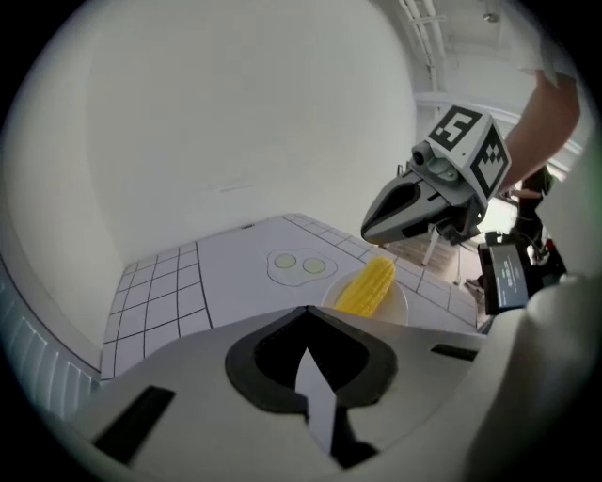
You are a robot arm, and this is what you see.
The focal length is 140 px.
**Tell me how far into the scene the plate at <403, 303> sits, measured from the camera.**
17.7 cm

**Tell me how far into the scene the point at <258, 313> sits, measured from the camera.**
18.1 cm

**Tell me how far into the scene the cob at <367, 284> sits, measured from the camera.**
18.2 cm

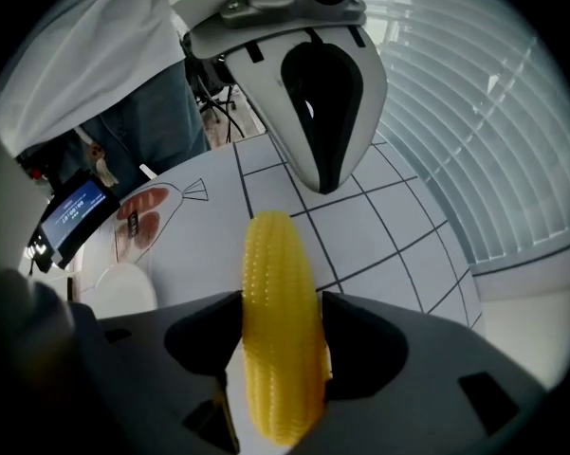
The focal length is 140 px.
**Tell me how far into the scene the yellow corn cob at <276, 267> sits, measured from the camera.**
8.2 cm

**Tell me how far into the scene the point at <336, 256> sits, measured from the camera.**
11.3 cm

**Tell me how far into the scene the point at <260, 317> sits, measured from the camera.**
7.0 cm

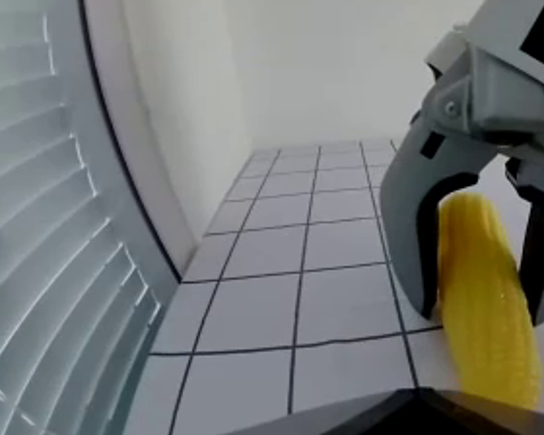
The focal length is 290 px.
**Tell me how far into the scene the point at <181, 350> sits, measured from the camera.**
18.7 cm

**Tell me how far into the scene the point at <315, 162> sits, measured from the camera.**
41.2 cm

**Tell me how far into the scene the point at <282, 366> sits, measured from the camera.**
15.5 cm

